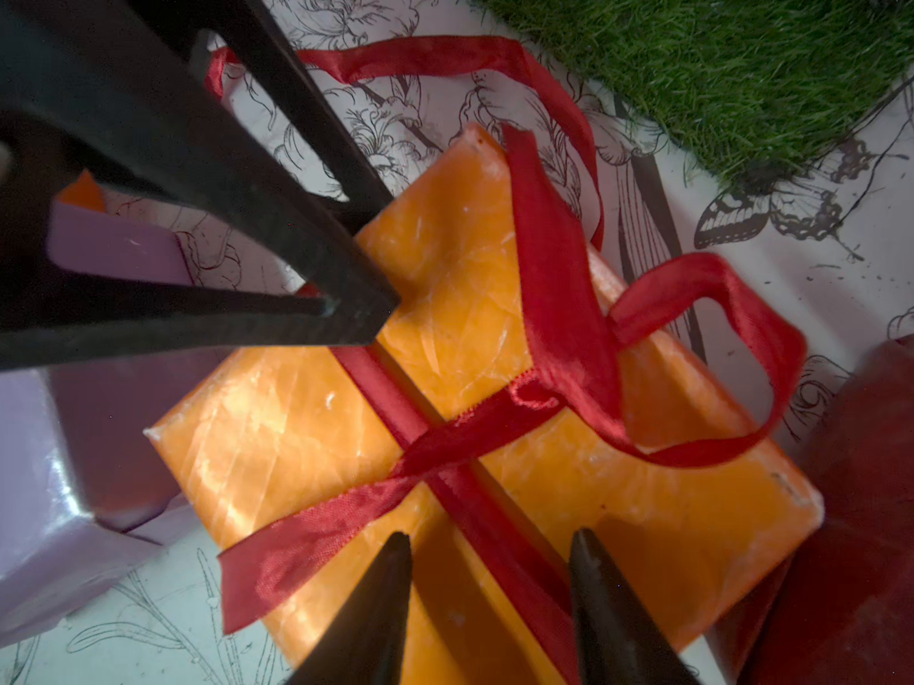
(1) Down or up in the picture: which way must the smooth lilac box at (x=69, y=505) go to end up at the tied red ribbon bow at (x=576, y=338)? Answer in JSON.
Solution: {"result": "up"}
(2) Which way must the smooth lilac box at (x=69, y=505) move to reach the orange gift box at (x=275, y=436), left or right? Answer in JSON.
Solution: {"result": "right"}
(3) To end up at the tied red ribbon bow at (x=576, y=338), should the orange gift box at (x=275, y=436) be nudged left or right? Answer in JSON.
Solution: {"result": "right"}
(4) Considering only down and up in the image, which one backs the gripper off from the orange gift box at (x=275, y=436)? Answer in JSON.
Solution: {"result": "down"}
